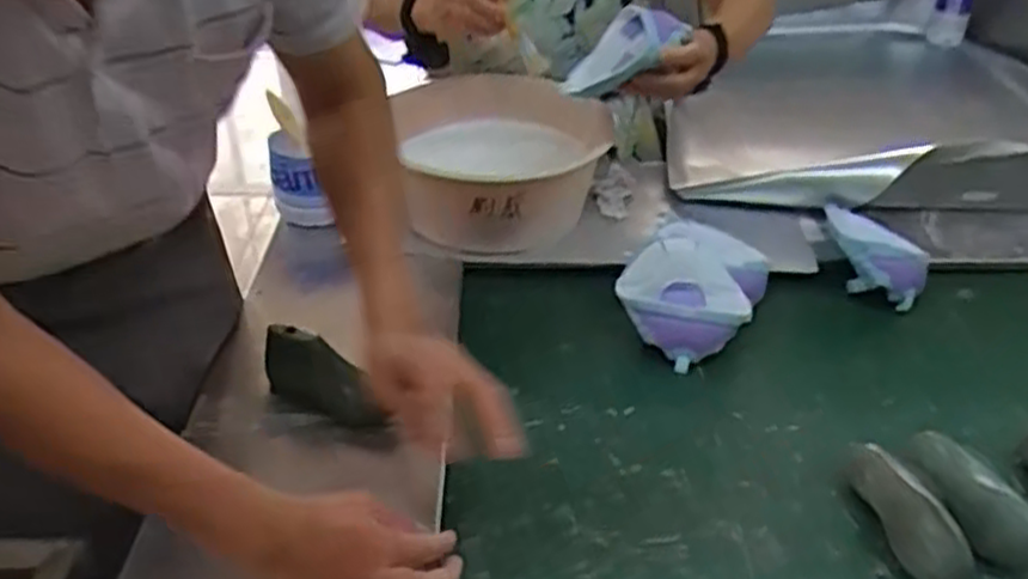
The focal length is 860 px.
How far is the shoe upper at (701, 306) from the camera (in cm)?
95.5
